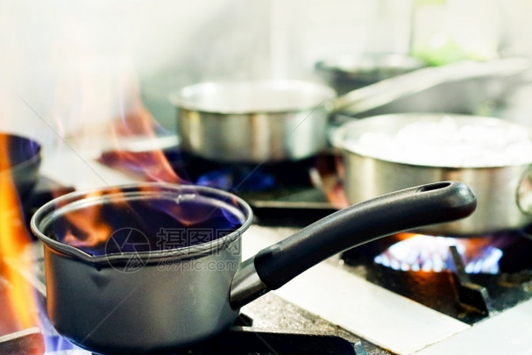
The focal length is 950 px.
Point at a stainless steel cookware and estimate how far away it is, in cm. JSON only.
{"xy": [294, 111], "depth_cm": 96.0}
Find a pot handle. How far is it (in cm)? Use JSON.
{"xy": [349, 234], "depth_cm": 61.1}
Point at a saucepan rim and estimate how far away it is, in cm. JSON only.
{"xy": [140, 195], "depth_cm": 73.3}
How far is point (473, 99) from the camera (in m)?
1.176
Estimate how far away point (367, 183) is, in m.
0.832
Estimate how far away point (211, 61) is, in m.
1.219
